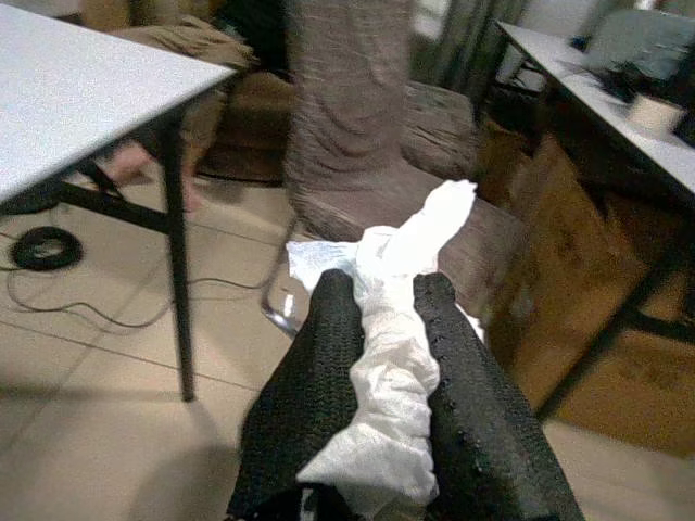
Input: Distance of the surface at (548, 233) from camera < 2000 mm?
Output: yes
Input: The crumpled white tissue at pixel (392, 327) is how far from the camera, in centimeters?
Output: Close to 6.9 cm.
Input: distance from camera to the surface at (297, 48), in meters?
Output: 0.796 m or so.
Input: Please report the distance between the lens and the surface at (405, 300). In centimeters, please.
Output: 7.5 cm from the camera.
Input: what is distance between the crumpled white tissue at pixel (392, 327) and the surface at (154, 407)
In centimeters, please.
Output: Around 100.2 cm, point to point.
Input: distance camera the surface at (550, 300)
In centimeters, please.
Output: The camera is 97.6 cm from the surface at (550, 300).
